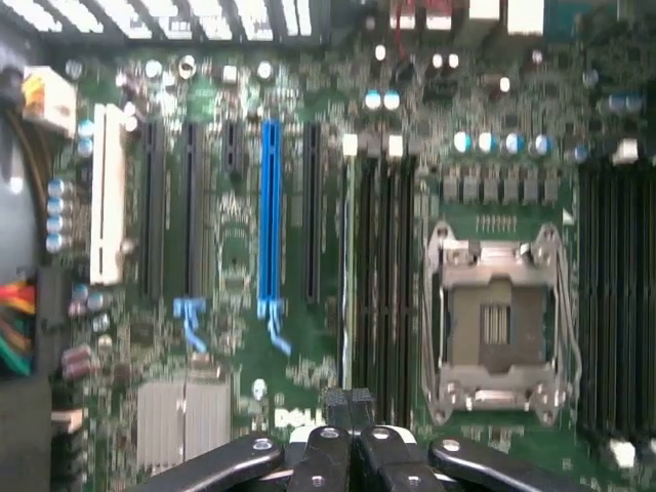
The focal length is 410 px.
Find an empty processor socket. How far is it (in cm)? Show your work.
Position in the image: (496, 324)
Opposite edges: (498, 241), (498, 409)
Apparent span = 409 - 241 = 168 px
Physical span ≈ 8.5 cm
Distance = focal length × physical span / apparent span = 410 × 8.5 / 168 = 20.7 cm
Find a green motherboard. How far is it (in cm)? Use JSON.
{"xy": [236, 268], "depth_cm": 20.8}
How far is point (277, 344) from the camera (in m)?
0.207
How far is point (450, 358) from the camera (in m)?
0.204
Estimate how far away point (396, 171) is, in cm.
20.1
